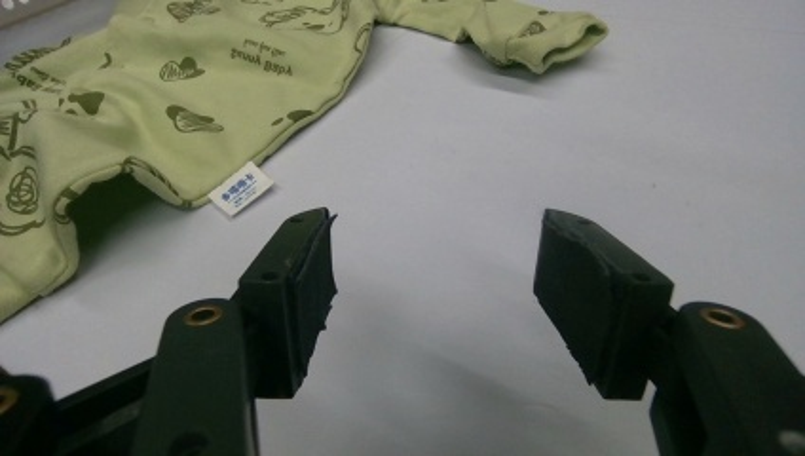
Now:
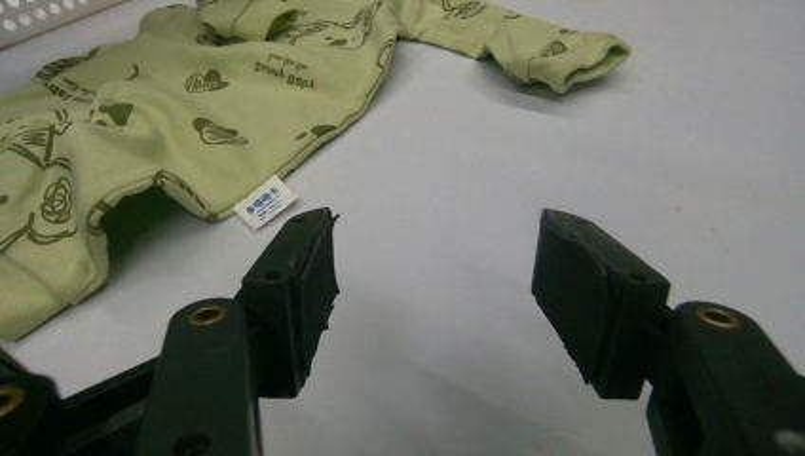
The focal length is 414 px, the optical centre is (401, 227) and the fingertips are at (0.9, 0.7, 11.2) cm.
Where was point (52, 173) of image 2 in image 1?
[17, 163]
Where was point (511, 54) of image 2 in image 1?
[489, 35]
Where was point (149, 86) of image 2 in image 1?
[121, 75]
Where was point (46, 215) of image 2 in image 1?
[12, 206]
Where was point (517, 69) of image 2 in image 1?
[494, 50]
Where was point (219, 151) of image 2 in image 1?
[193, 138]
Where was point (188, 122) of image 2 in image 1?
[162, 110]
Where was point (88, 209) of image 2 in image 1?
[53, 197]
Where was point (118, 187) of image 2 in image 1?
[85, 174]
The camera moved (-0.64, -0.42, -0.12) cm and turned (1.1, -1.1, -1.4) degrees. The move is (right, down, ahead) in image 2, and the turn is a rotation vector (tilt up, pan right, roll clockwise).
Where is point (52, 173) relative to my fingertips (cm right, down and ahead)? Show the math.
Same point in image 1: (17, 163)
Lens distortion: small
Corrected for the turn = (17, 163) rotated by (-1.1, 1.1, 1.4) degrees = (34, 163)
Disparity in x = 34 - 52 = -18 px
Pixels from centre = 34 - 401 = -367 px
Depth = (focal length * move right - pixels from centre * move ahead) / disparity = (414 * (-0.64) - (-367) * (-0.12)) / (-18) = (-264.96 - 44.04) / (-18) = -309 / (-18) = 17.2 cm
Right of the camera ≈ -14.7 cm
Down from the camera ≈ -2.3 cm
Offset = (right, down, depth) - fingertips = (-14.7, -2.3, 17.2) - (0.9, 0.7, 11.2) = (-15.6, -3.0, 6.0) cm
Would closing now pinch that exact spot? no
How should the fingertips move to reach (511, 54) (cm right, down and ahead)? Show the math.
Same point in image 1: (489, 35)
Lens distortion: small
Corrected for the turn = (489, 35) rotated by (-1.1, 1.1, 1.4) degrees = (501, 46)
Disparity in x = 501 - 511 = -10 px
Pixels from centre = 501 - 401 = 100 px
Depth = (focal length * move right - pixels from centre * move ahead) / disparity = (414 * (-0.64) - 100 * (-0.12)) / (-10) = (-264.96 - (-12)) / (-10) = -252.96 / (-10) = 25.3 cm
Right of the camera = (x - centre x) * depth / focal length = (511 - 401) * 25.3 / 414 = 6.7 cm
Down from the camera = (y - centre y) * depth / focal length = (54 - 227) * 25.3 / 414 = -10.6 cm
Offset = (right, down, depth) - fingertips = (6.7, -10.6, 25.3) - (0.9, 0.7, 11.2) = (5.8, -11.3, 14.1) cm
Would closing now pinch that exact spot? no
